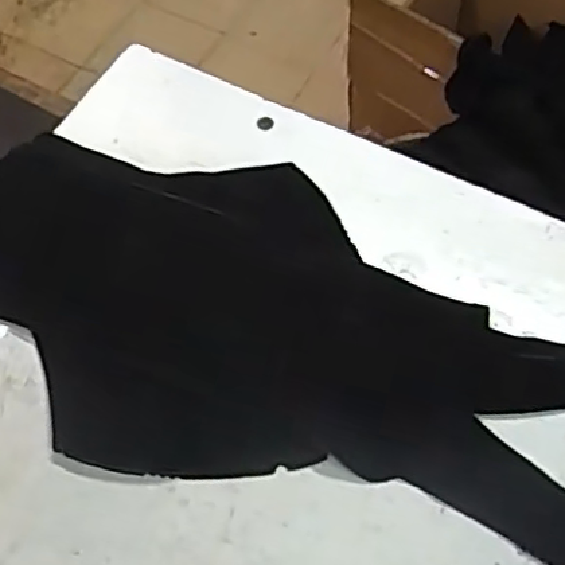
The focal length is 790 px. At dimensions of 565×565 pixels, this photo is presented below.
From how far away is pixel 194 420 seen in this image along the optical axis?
0.411 metres

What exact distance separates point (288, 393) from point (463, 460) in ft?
0.311

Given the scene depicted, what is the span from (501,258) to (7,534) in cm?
29.8

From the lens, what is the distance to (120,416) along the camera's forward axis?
0.414 meters

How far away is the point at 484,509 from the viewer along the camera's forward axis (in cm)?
38.8

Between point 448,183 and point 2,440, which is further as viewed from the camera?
point 448,183

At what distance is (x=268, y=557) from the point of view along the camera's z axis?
1.269ft

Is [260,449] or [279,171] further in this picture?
[279,171]

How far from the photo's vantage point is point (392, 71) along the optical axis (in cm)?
99.5

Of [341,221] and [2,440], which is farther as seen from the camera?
[341,221]

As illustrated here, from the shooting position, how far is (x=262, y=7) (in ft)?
5.302

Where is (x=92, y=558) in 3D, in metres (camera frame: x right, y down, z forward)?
(-0.091, 0.133, 0.391)

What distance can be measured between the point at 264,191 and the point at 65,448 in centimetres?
18.3

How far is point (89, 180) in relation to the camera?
48.2 centimetres

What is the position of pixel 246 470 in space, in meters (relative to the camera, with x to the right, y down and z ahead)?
(-0.018, 0.094, 0.404)

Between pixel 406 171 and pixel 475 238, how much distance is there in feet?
0.203

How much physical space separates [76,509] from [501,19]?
108.2cm

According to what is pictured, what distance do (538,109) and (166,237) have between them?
1.834ft

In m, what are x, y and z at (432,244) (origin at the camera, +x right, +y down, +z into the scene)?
(0.087, -0.023, 0.457)

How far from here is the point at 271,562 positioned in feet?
1.266

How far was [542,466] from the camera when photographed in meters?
0.396
